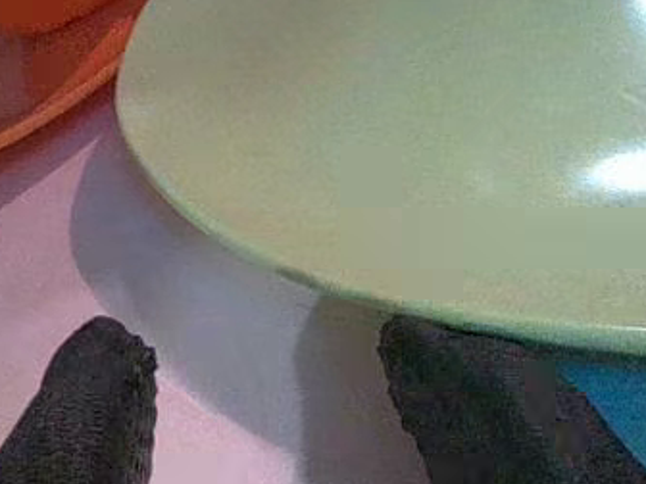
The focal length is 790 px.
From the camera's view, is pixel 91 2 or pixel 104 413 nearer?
pixel 104 413

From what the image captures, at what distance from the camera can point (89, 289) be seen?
169mm

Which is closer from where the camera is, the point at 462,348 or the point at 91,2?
the point at 462,348

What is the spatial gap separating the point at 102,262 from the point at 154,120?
36mm

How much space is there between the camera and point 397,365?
98mm

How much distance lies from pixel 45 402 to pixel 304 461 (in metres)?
0.05

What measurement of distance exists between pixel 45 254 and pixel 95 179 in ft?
0.08

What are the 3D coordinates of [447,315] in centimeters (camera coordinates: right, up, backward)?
(1.5, -0.9, -9.6)

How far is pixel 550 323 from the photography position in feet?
0.30

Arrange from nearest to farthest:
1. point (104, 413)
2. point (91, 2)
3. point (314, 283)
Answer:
point (104, 413)
point (314, 283)
point (91, 2)

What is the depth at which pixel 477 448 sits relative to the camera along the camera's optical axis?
0.08m

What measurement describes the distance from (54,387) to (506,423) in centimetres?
4.5

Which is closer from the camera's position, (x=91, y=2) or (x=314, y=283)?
(x=314, y=283)

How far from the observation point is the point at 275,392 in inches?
5.05

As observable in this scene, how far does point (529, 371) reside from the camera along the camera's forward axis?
0.08 metres

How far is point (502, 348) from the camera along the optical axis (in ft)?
0.28

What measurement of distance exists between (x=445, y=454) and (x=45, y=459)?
0.04m

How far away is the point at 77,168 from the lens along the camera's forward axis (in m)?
0.20

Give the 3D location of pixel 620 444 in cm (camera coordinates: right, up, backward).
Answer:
(2.6, -1.8, -7.2)

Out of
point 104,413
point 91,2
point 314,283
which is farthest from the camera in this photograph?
point 91,2

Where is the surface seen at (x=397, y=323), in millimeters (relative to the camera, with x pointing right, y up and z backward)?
(9, -10, -99)

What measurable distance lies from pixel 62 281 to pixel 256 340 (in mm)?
63

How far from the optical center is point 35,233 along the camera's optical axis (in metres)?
0.19
